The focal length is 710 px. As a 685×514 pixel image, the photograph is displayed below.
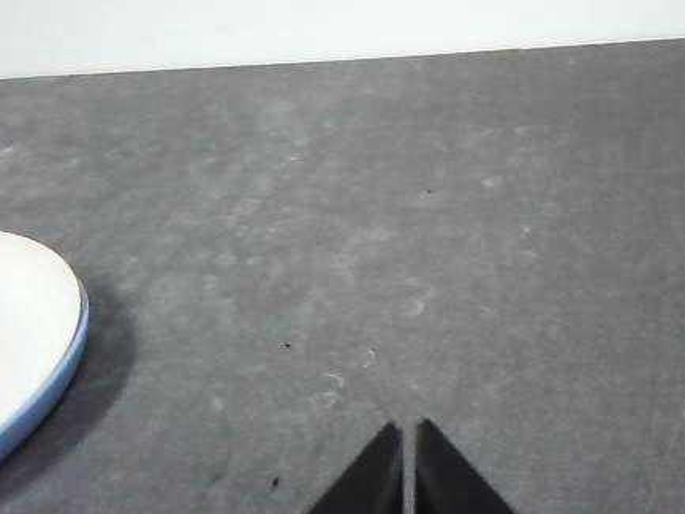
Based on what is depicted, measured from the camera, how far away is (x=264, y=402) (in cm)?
31.0

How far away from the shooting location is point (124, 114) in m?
0.664

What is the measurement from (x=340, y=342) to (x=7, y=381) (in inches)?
5.94

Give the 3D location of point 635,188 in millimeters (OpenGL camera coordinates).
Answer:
(177, 41, -420)

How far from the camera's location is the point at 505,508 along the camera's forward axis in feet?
0.292

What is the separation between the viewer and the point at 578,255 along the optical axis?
37.0 cm

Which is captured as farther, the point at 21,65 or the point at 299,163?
the point at 21,65

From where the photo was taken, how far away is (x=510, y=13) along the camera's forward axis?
65.4 cm

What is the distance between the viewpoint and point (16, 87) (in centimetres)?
77.9

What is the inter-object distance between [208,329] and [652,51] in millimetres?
477

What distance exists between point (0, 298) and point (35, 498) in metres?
0.142

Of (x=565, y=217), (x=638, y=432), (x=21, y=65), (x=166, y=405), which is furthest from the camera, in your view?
(x=21, y=65)

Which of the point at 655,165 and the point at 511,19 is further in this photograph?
the point at 511,19

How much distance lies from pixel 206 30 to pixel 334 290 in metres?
0.438

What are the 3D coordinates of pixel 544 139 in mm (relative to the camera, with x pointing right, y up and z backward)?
(143, 83, -498)

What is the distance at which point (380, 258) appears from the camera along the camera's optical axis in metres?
0.396

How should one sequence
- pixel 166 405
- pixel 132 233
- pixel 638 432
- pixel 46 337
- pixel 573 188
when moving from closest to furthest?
pixel 638 432 → pixel 166 405 → pixel 46 337 → pixel 573 188 → pixel 132 233

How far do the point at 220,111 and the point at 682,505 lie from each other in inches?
20.00

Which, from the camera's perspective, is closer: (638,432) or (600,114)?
(638,432)

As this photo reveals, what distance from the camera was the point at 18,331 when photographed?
36.9cm

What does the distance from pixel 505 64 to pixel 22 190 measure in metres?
0.413

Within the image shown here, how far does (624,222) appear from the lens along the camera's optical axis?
1.281ft

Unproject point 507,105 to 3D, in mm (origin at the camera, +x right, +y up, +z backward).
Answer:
(130, 121, -559)
